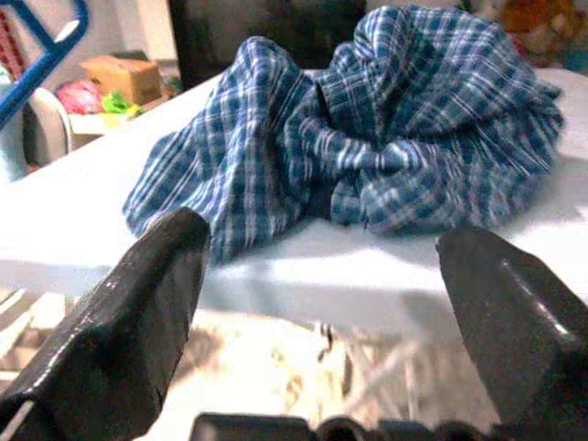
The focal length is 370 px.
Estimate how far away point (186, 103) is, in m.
0.632
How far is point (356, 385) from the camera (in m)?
0.961
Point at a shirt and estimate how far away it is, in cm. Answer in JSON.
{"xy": [368, 119], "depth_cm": 24.4}
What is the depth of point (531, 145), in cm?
25.2
